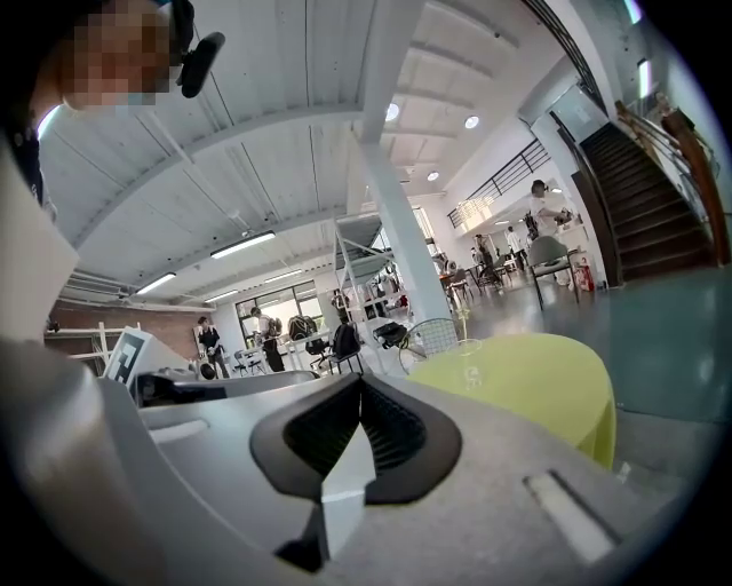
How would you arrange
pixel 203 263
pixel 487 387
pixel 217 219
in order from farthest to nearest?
pixel 203 263 > pixel 217 219 > pixel 487 387

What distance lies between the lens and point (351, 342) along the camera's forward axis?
2252 mm

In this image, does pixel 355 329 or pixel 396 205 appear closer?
pixel 396 205

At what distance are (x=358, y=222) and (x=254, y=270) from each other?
355.1cm

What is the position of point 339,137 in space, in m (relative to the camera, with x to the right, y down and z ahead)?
(-0.262, -1.692, 1.565)

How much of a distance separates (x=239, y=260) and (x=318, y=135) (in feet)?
10.589

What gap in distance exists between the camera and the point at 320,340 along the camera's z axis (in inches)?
133.41

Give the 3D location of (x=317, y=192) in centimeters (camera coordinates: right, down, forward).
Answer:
(-69.3, -147.5, 241.2)

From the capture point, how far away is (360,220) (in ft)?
5.578

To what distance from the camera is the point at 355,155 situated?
166.5 centimetres

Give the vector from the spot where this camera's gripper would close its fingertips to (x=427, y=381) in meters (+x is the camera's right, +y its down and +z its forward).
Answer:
(0.224, 0.260, 0.415)

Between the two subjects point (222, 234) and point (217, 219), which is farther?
point (222, 234)

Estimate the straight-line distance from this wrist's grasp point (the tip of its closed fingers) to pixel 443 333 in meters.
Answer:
1.443

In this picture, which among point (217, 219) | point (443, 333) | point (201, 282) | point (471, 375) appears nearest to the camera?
point (471, 375)

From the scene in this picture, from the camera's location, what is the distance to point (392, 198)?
1.430 m

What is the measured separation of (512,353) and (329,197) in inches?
116.65

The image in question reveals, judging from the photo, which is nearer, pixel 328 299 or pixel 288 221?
pixel 288 221

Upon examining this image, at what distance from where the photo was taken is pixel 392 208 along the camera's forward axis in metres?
1.418

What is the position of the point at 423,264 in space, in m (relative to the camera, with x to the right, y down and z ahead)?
(0.508, -0.199, 1.384)

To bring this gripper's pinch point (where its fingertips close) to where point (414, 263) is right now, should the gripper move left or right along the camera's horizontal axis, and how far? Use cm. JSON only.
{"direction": "right", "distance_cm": 43.4}

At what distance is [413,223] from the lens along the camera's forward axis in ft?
4.654

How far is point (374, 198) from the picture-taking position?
158.3cm

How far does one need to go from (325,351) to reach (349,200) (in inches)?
120.08

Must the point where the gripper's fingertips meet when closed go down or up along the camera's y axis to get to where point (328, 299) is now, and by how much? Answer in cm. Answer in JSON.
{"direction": "down", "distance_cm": 20.1}

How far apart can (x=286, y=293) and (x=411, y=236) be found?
12.125 ft

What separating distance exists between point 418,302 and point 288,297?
365.2cm

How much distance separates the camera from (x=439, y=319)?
52.29 inches
